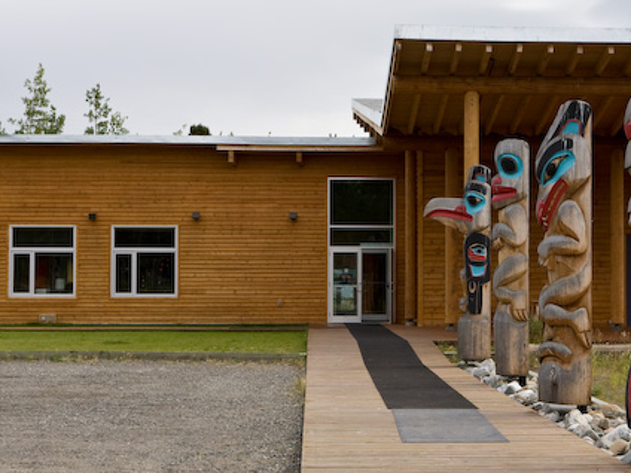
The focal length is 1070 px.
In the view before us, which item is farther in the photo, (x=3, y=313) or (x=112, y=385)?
(x=3, y=313)

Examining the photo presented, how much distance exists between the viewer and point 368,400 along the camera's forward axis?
10.8 metres

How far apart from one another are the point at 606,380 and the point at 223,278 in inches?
552

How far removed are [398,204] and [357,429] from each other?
721 inches

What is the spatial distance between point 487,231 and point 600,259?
11574 mm

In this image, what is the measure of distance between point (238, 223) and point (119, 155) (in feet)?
11.0

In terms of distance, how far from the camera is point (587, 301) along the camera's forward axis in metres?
9.91

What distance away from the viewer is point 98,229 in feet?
88.7

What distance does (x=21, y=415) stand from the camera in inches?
442

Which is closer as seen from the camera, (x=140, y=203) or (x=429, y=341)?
(x=429, y=341)

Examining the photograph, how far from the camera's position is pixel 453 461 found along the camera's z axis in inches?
283

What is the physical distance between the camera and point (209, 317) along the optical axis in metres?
26.9

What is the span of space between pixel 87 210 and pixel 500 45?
12878 millimetres

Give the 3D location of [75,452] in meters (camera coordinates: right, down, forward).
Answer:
(-1.95, 1.77, 8.99)

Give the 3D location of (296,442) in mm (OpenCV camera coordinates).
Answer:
(-159, 1809, 9466)

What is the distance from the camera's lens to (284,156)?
2680 centimetres

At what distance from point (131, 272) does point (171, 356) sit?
973cm

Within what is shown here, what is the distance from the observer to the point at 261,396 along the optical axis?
12841mm

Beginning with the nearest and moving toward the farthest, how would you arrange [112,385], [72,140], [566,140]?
[566,140] < [112,385] < [72,140]

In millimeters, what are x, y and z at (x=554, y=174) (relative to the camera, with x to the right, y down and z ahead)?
(2257, -585, 9965)

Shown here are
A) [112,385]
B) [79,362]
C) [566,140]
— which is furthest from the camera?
[79,362]

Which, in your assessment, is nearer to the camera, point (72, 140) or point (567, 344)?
point (567, 344)

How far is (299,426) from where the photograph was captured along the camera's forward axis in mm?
10423
